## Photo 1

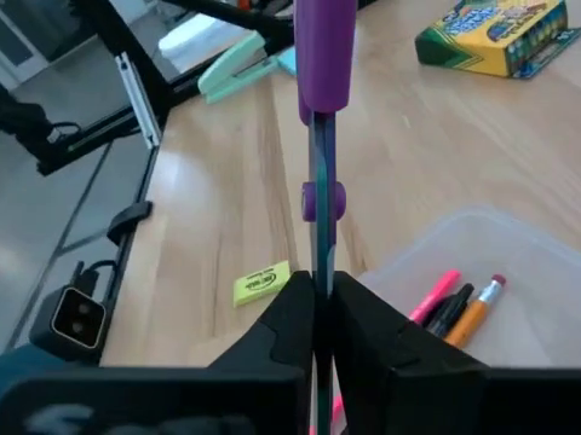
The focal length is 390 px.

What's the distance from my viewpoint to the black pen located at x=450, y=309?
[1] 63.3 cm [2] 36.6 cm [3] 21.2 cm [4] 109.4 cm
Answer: [3] 21.2 cm
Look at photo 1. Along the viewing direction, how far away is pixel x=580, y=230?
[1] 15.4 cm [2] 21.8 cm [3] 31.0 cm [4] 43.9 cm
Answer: [2] 21.8 cm
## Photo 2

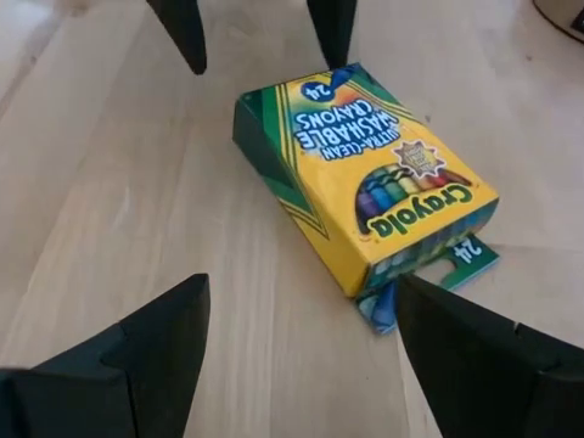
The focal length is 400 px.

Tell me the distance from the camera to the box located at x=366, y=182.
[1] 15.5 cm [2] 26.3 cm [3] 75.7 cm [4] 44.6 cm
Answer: [1] 15.5 cm
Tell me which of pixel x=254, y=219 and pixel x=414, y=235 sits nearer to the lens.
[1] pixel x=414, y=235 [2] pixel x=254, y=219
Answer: [1] pixel x=414, y=235
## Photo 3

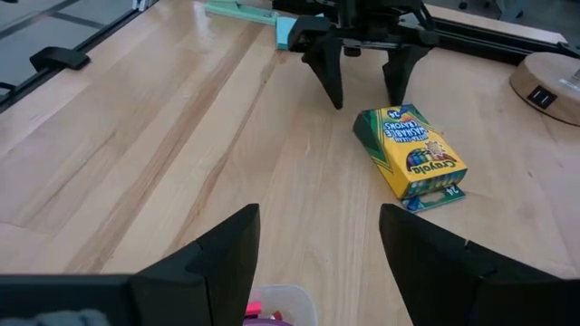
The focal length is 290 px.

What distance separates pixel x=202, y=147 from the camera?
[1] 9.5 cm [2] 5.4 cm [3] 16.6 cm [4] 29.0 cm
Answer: [4] 29.0 cm
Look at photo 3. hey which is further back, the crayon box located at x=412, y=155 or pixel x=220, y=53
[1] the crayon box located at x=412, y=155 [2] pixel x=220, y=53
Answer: [2] pixel x=220, y=53
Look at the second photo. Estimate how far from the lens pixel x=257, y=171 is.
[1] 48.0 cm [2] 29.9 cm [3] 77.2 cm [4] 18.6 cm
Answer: [4] 18.6 cm
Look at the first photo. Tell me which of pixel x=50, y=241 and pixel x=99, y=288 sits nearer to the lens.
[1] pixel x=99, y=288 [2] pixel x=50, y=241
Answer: [1] pixel x=99, y=288
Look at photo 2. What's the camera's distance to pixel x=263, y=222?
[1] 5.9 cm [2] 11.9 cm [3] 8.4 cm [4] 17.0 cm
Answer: [4] 17.0 cm
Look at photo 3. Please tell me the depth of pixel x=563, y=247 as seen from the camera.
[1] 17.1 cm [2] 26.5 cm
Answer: [2] 26.5 cm
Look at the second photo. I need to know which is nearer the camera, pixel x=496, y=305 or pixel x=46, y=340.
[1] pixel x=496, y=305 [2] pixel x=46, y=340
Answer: [2] pixel x=46, y=340
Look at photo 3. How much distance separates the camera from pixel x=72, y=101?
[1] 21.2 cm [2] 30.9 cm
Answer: [2] 30.9 cm
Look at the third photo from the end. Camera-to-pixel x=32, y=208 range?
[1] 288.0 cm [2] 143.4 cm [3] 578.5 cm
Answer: [1] 288.0 cm
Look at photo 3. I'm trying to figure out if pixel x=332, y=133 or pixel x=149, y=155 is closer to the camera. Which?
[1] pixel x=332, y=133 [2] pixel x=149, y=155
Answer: [2] pixel x=149, y=155
